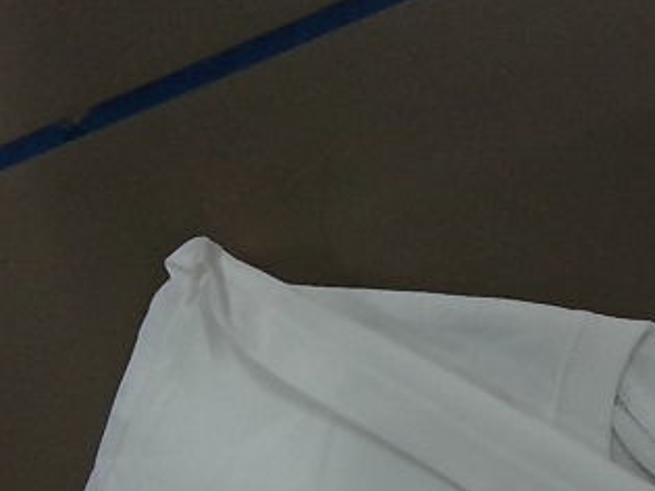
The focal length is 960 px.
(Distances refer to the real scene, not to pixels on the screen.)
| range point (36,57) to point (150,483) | 18.5 centimetres |
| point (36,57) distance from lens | 42.5 centimetres |
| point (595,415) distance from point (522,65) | 13.5 centimetres |
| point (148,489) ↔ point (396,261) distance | 13.7 centimetres |
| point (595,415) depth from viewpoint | 34.8 centimetres |
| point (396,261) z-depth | 37.7 centimetres |
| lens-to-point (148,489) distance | 39.4 centimetres |
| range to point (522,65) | 36.6 centimetres |
